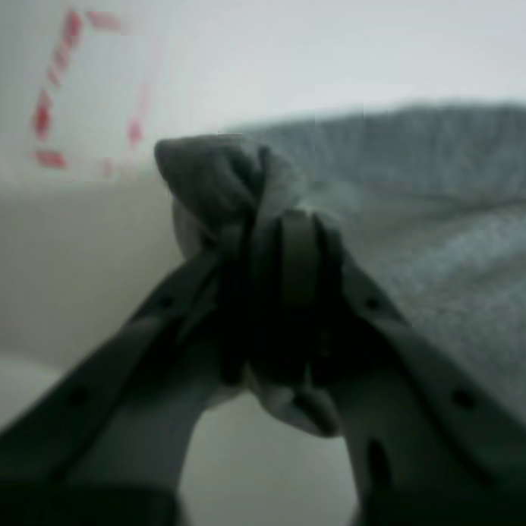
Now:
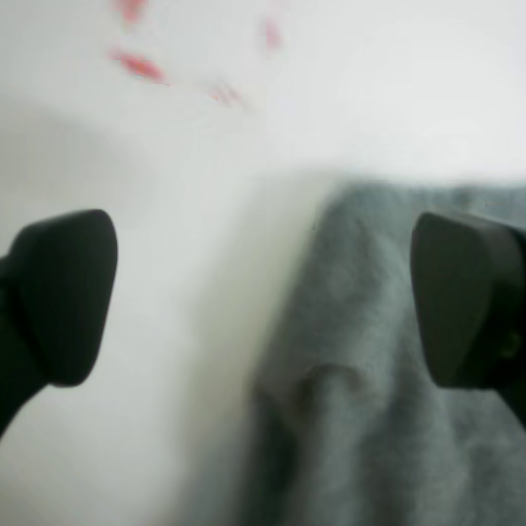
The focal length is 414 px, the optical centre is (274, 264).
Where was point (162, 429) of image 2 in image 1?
hidden
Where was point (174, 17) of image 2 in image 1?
[71, 127]
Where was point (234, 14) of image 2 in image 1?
[110, 121]
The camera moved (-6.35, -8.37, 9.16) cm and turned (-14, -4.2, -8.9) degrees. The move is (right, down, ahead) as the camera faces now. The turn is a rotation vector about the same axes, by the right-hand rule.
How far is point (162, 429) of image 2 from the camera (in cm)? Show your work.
Same point in image 1: hidden, so can't triangulate
Estimated depth ≈ 19.7 cm
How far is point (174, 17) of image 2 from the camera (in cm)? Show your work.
Same point in image 1: (71, 127)
Lens distortion: small
Corrected for the turn = (71, 127) rotated by (14, 4.2, 8.9) degrees = (118, -23)
Shift in x = 118 - 174 = -56 px
Pixels from centre = 118 - 274 = -156 px
Depth = (focal length · move right - pixels from centre · move ahead) / shift = (414 · (-6.35) - (-156) · 9.16) / (-56) = (-2628.9 - (-1428.96)) / (-56) = -1199.94 / (-56) = 21.4 cm
